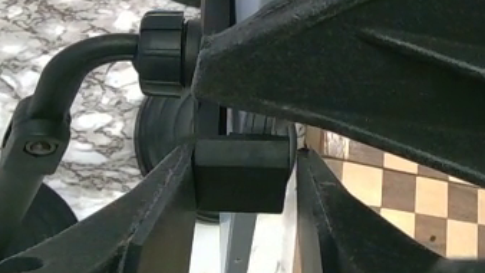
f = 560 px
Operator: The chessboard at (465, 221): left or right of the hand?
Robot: Right.
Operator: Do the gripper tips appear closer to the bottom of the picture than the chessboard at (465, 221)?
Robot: No.
